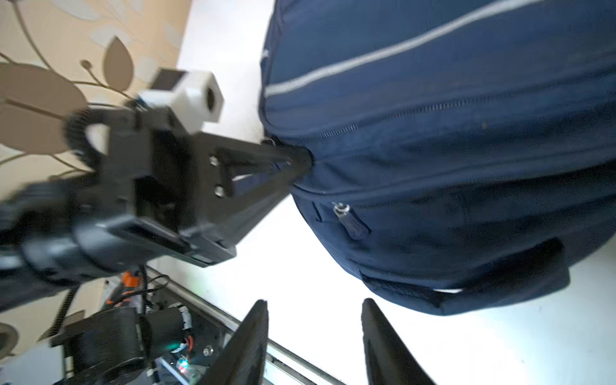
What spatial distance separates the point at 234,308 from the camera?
0.339m

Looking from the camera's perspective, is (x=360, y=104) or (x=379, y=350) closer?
(x=379, y=350)

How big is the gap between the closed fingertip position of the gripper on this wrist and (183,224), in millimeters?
82

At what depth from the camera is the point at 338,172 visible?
0.152m

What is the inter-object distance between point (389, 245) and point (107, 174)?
0.577ft

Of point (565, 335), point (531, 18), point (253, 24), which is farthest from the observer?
point (253, 24)

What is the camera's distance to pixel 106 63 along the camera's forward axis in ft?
1.592

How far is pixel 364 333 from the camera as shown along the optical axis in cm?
7.6

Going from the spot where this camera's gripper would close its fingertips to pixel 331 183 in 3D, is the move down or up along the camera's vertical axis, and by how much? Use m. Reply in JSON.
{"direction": "up", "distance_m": 0.053}

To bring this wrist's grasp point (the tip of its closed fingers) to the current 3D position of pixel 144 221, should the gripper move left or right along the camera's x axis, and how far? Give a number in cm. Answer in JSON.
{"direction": "left", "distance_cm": 8.0}

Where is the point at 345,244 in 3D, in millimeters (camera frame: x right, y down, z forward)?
(26, 43, 174)

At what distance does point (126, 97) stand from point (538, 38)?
71.5 centimetres

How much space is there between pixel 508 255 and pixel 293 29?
246 mm

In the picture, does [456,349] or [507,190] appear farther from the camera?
[456,349]

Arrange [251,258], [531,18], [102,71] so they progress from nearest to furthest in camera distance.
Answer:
[531,18] → [251,258] → [102,71]

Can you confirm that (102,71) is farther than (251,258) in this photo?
Yes

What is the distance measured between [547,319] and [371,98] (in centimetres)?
23.3

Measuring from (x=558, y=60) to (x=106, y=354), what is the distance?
19.08 inches

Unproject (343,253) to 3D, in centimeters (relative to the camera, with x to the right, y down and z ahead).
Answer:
(2.5, 5.1, 17.9)

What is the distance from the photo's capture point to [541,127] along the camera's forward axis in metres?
0.109

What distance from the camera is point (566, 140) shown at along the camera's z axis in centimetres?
10.5

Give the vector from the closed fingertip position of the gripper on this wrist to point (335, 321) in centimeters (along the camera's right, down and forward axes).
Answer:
(2.8, 10.4, 17.0)

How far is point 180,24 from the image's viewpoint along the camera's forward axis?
0.602 metres

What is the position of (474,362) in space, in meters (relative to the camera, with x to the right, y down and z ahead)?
(0.150, 0.154, 0.202)

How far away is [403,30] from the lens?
0.501 feet

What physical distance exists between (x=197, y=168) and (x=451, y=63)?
0.165 metres

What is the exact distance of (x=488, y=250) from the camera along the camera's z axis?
0.451 feet
